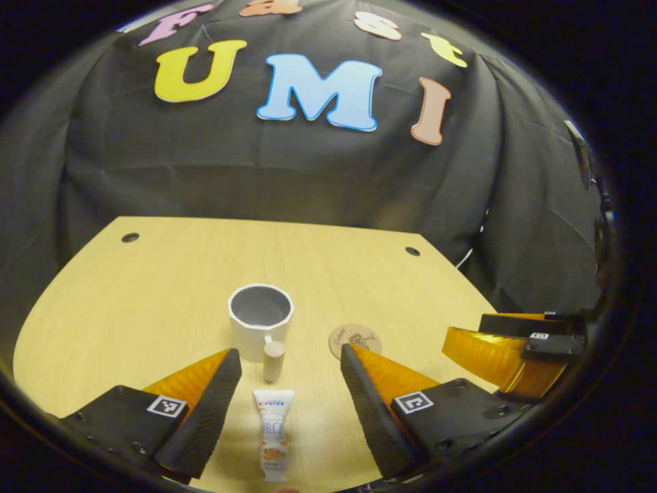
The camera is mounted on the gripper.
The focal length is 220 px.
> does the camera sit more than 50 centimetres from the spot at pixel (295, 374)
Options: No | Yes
No
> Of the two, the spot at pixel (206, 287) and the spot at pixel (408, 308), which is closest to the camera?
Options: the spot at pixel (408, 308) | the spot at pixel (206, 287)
the spot at pixel (206, 287)
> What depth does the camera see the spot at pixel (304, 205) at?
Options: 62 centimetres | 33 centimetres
62 centimetres
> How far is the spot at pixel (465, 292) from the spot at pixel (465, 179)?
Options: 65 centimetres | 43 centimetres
43 centimetres
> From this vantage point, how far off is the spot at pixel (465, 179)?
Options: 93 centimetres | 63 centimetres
63 centimetres
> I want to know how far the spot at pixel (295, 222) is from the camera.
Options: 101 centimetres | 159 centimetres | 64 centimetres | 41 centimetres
64 centimetres
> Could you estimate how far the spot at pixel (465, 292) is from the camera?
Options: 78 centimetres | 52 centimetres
52 centimetres
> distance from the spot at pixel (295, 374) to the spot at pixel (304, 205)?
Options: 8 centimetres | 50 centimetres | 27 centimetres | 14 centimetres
50 centimetres
